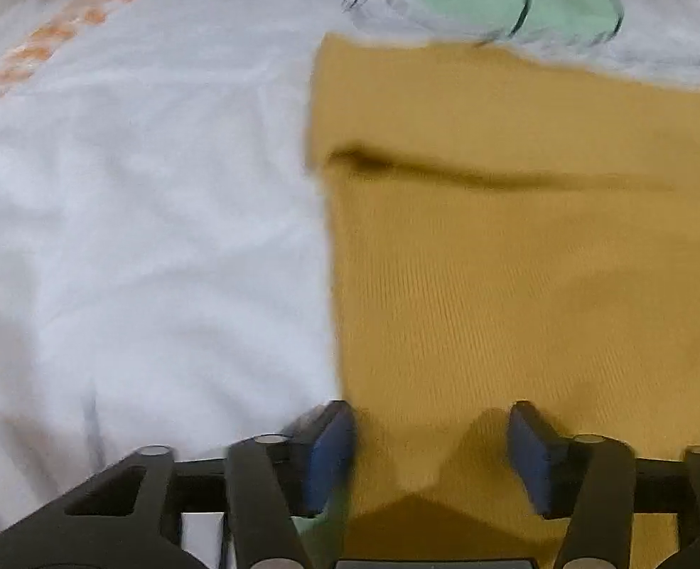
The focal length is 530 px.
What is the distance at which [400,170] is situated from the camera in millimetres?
235

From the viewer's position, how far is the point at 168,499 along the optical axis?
0.081 m

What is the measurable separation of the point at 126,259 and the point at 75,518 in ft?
0.490

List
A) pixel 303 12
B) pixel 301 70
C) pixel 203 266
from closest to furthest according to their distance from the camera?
pixel 203 266 → pixel 301 70 → pixel 303 12

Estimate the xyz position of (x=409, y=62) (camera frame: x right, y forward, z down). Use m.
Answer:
(0.035, 0.319, -0.143)

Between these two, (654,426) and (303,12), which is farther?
(303,12)

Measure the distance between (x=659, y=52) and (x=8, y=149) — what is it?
0.497 m

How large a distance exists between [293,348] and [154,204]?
0.105m

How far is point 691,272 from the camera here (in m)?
0.190

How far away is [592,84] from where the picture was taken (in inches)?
11.98

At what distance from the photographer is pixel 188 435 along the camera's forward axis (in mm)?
150

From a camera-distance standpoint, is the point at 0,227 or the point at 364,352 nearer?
the point at 364,352

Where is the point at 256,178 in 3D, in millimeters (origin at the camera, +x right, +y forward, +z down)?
(-44, 240, -49)

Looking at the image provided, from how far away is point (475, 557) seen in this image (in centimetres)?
12.4

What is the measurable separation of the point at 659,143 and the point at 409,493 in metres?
0.244

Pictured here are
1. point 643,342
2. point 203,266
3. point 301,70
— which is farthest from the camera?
point 301,70

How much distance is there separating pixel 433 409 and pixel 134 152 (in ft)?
0.666

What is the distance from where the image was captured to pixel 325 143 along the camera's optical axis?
0.811ft

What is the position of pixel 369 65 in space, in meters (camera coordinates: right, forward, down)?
(0.009, 0.311, -0.136)

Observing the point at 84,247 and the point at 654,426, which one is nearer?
the point at 654,426

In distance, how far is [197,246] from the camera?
0.685 feet

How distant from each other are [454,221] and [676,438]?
0.120 metres

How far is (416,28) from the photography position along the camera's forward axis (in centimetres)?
39.2
